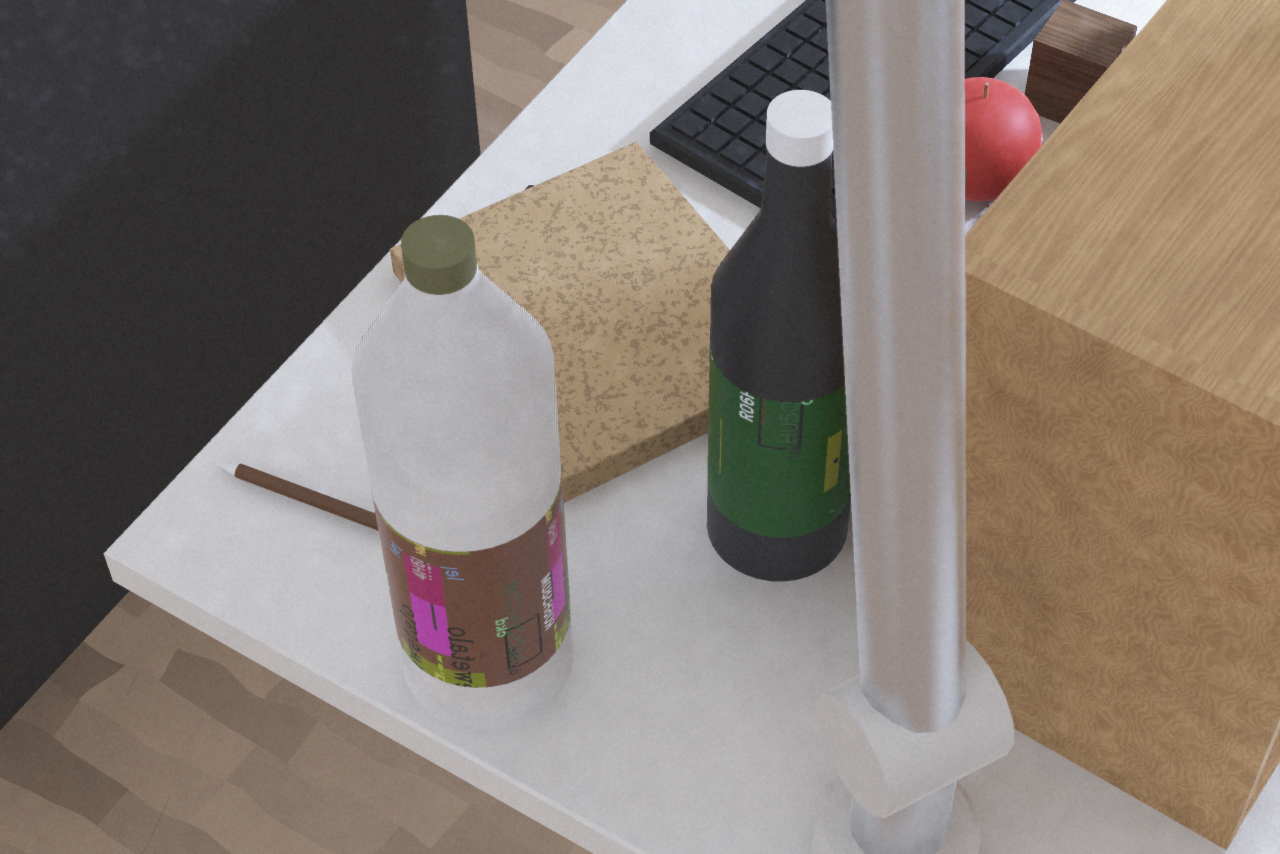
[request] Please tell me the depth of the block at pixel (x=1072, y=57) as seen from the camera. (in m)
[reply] about 1.35 metres
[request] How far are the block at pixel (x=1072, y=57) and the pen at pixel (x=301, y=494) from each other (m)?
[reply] about 0.53 metres
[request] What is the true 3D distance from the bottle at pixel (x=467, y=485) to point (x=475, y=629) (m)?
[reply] about 0.11 metres
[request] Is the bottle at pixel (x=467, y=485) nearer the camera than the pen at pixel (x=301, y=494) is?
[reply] yep
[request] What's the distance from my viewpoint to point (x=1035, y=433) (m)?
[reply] about 0.96 metres
